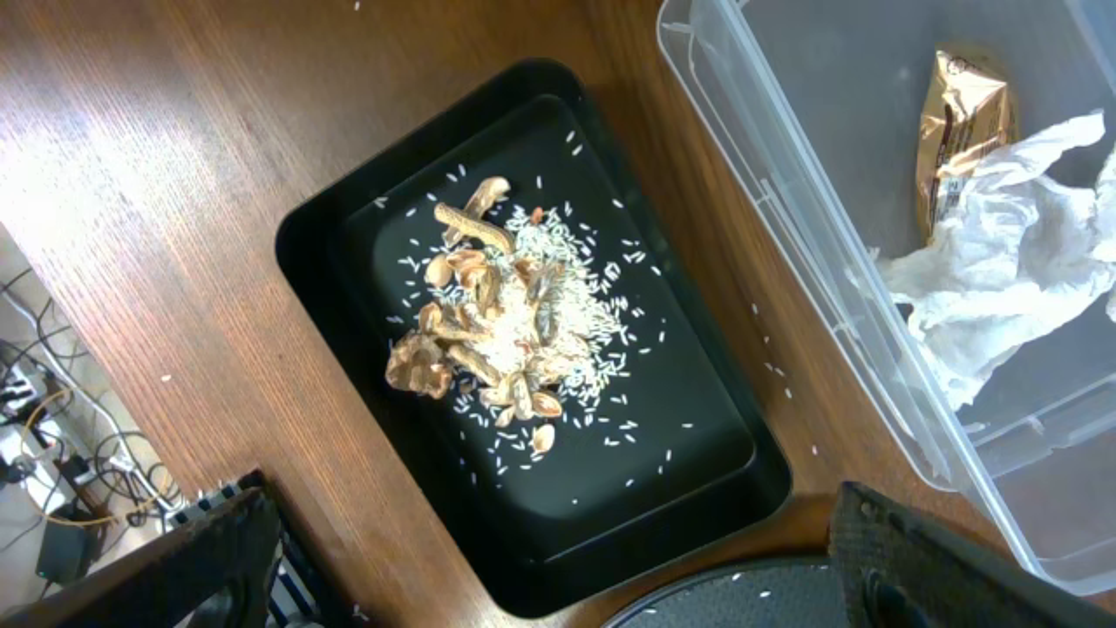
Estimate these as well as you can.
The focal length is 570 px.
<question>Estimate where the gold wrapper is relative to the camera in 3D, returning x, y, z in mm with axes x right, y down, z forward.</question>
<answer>(196, -92, 270)</answer>
